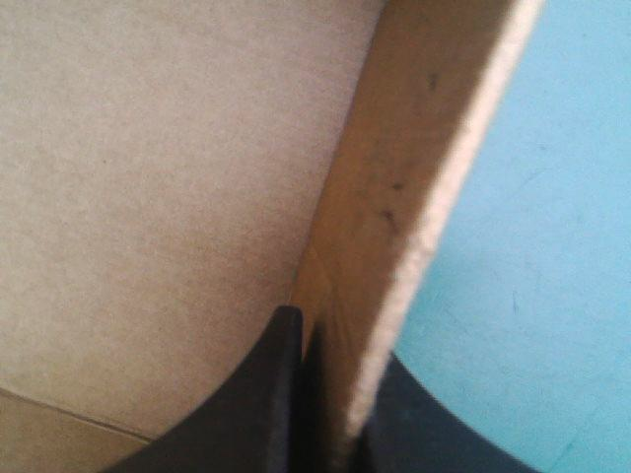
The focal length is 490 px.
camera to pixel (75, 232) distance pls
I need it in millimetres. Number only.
175

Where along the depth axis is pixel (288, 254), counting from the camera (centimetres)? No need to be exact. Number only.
17

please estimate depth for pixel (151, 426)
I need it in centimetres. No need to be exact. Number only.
18

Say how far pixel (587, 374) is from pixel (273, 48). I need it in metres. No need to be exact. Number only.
0.16

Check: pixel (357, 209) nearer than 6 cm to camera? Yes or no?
No.

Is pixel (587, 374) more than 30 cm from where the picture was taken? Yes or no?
No.

